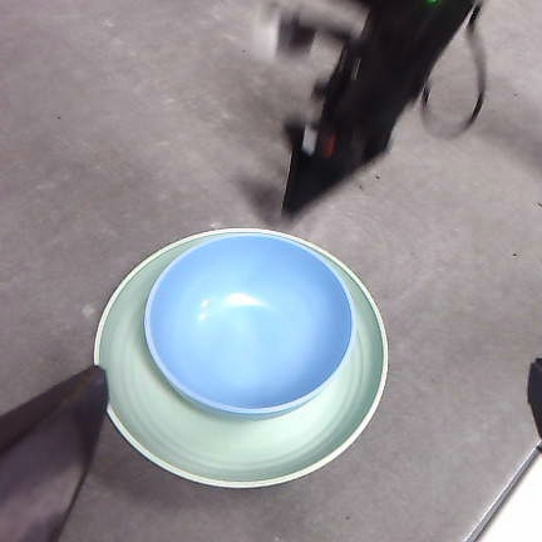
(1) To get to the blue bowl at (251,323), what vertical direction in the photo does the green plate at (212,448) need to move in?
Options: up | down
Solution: up
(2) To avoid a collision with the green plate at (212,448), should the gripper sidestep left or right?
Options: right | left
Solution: right
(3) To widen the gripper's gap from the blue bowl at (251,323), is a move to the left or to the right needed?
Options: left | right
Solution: right
